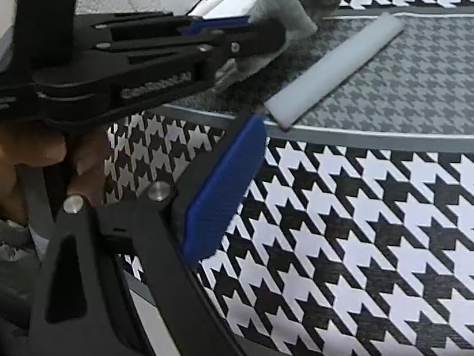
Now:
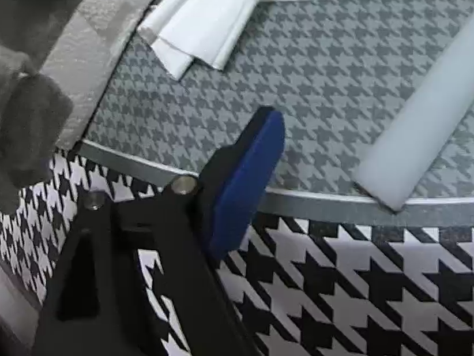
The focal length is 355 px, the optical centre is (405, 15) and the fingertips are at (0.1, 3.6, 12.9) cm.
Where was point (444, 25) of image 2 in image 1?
[351, 35]
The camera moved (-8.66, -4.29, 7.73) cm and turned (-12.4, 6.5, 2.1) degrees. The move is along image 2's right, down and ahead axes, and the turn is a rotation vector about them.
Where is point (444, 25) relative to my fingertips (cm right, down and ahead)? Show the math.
Match in image 1: (351, 35)
Lens distortion: small
With the camera's turn undone = (351, 35) rotated by (12.4, -6.5, -2.1) degrees = (307, -40)
Shift in x = 307 - 444 = -137 px
Pixels from centre = 307 - 405 = -98 px
Depth = (focal length * move right - pixels from centre * move ahead) / shift = (355 * (-8.66) - (-98) * 7.73) / (-137) = (-3074.3 - (-757.54)) / (-137) = -2316.76 / (-137) = 16.9 cm
Right of the camera = (x - centre x) * depth / focal length = (444 - 405) * 16.9 / 355 = 1.9 cm
Down from the camera = (y - centre y) * depth / focal length = (25 - 15) * 16.9 / 355 = 0.5 cm
From the fingertips = (right, down, depth) - fingertips = (1.9, 0.5, 16.9) - (0.1, 3.6, 12.9) = (1.8, -3.1, 4.0) cm
If I closed now, would that point be between the fingertips? no
